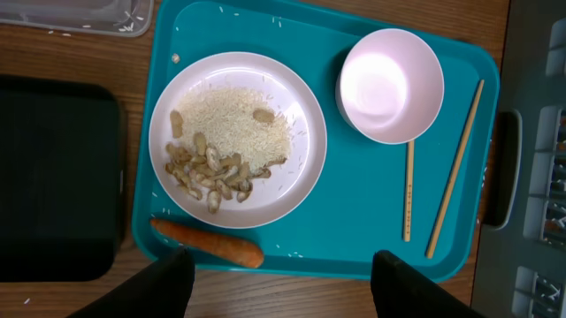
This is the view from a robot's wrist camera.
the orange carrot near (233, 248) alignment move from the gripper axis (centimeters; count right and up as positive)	(-5.3, -14.6)
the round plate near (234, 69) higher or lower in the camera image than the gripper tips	higher
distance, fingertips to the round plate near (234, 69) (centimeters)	25.3
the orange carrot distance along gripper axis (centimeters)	16.1
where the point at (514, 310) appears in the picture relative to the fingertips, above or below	below
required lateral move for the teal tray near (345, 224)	right
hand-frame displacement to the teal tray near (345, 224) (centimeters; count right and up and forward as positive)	(7.6, -15.5, 21.1)
